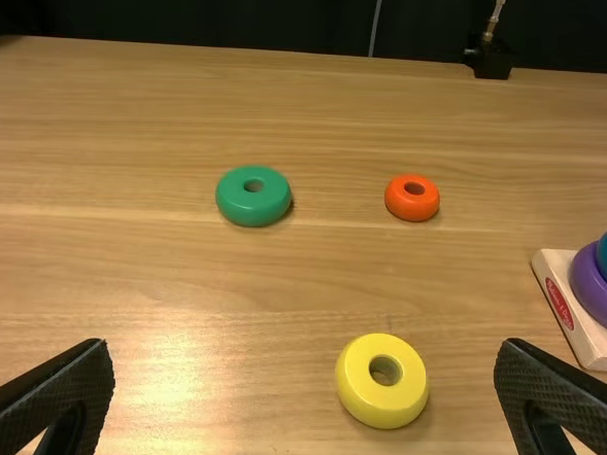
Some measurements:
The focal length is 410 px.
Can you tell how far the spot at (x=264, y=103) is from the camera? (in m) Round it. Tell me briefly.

Estimated at 0.45 metres.

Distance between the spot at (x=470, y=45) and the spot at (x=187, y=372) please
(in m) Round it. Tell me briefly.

Straight line: 0.57 metres.

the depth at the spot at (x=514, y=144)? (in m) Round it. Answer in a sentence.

That's 0.42 metres.

